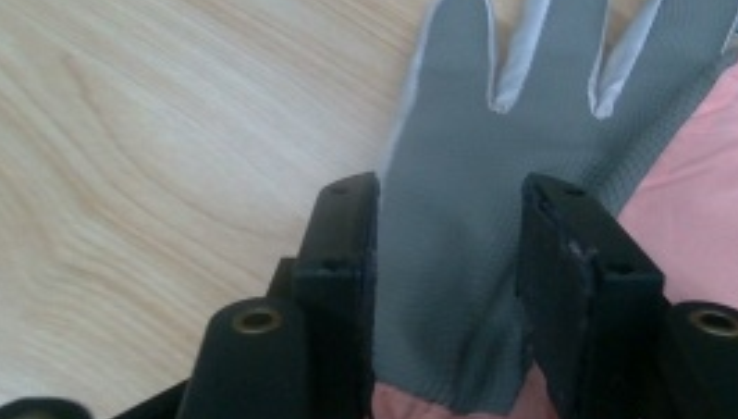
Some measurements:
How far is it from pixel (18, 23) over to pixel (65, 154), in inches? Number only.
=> 2.1
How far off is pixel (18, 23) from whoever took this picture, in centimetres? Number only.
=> 19.9
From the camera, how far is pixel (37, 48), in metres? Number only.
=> 0.195
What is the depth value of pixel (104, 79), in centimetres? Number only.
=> 19.1
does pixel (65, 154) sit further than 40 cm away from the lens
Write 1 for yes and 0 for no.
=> 0
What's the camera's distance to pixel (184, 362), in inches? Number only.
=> 6.3
